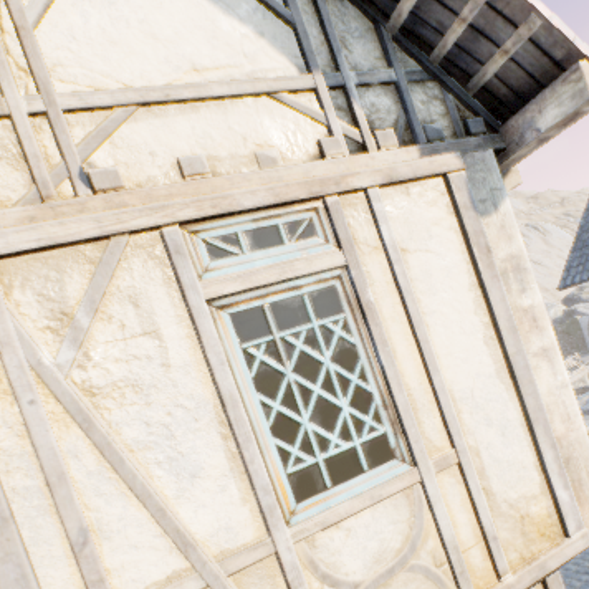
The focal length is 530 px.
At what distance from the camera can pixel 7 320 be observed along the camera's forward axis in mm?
2743

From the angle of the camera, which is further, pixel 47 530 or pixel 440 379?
pixel 440 379

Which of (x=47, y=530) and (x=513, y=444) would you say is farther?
(x=513, y=444)

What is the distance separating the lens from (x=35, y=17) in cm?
330

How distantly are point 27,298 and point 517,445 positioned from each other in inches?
122

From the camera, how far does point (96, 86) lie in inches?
132

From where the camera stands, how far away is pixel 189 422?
9.43ft

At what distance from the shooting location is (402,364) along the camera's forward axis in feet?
11.0

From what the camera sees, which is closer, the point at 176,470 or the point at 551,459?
the point at 176,470

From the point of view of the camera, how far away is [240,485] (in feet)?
9.37

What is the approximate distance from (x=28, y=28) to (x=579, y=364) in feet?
126

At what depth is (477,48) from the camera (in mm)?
3873

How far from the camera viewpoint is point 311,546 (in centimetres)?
287

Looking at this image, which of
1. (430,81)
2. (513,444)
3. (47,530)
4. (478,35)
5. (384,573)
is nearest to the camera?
(47,530)

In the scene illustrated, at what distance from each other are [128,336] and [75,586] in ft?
4.09

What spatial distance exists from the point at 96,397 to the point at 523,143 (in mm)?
3378

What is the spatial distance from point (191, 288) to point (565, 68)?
9.40ft

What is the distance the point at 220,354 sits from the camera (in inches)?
117

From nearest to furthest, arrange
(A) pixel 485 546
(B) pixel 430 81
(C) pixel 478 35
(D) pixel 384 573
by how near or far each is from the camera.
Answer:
(D) pixel 384 573 → (A) pixel 485 546 → (C) pixel 478 35 → (B) pixel 430 81

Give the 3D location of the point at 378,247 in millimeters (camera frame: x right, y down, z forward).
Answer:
(562, -284, 3504)

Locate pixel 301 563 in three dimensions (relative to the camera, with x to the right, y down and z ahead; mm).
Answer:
(41, 1533, 2827)

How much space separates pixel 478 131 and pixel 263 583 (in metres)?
3.48

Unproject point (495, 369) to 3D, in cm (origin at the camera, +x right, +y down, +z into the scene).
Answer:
(142, 54, 354)
